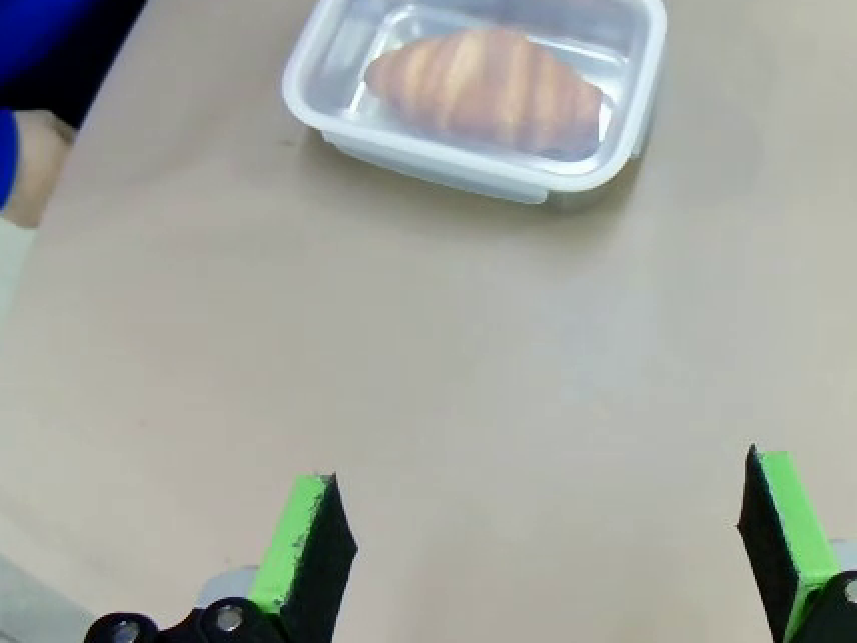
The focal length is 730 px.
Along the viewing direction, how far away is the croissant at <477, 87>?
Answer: About 0.391 m
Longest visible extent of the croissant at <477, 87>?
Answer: About 0.135 m
